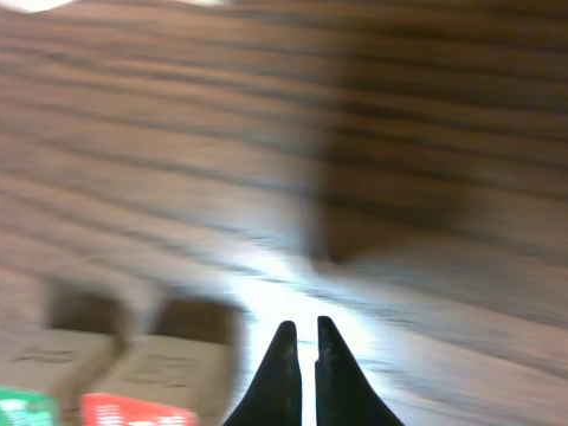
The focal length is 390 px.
[request] Estimate the distance from the camera to point (47, 301).
[reply] 0.139 metres
[request] What is the true 3D distance from point (34, 47) to point (189, 127)?
[reply] 0.054 metres
[request] What's the z-distance of point (272, 302) from the camera?
[reply] 0.120 metres
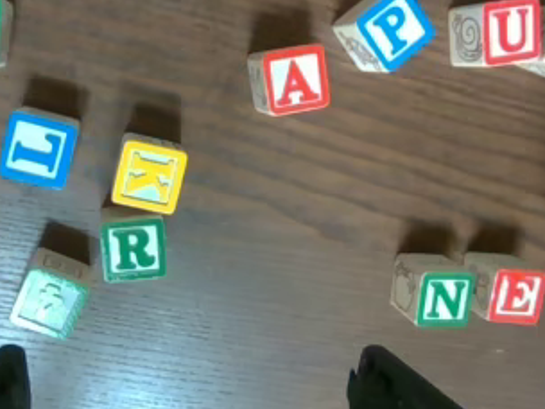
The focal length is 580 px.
[request] Estimate the distance from the camera to point (434, 350).
[reply] 0.366 metres
[request] What is the true 3D distance from point (183, 365) to point (151, 33)?
[reply] 0.180 metres
[request] What's the z-distance of point (63, 18) from the camera?
[reply] 0.265 metres
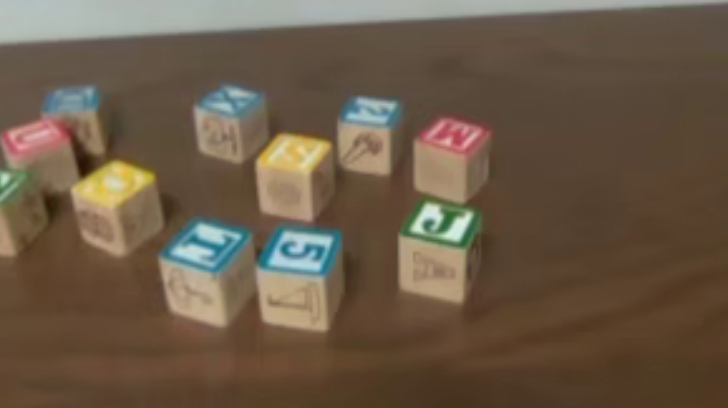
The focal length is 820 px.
[request] Estimate the distance from the camera to point (381, 147).
[reply] 0.431 metres
[request] What is the true 3D distance from point (210, 353) to point (492, 303)?
[reply] 0.121 metres
[request] What's the z-distance of point (346, 368) from the camera?
[reply] 0.330 metres
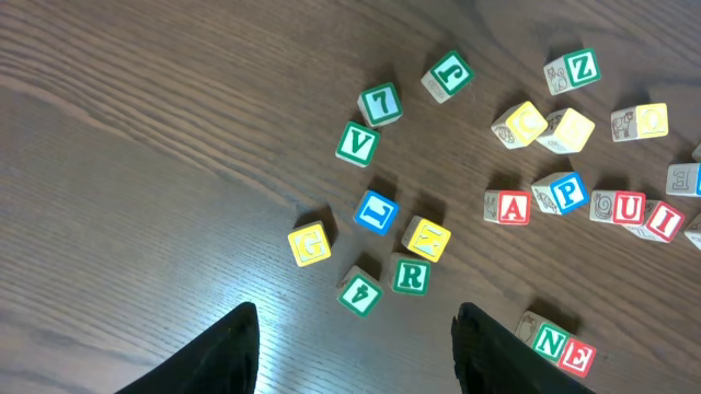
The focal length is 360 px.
[request] Estimate the distance from the camera to point (512, 204).
[reply] 0.315 metres
[request] What is the true 3D distance from point (238, 247) to point (512, 204)?
[reply] 0.252 metres
[request] What's the z-distance of point (521, 177) from the camera?
[reply] 0.346 metres
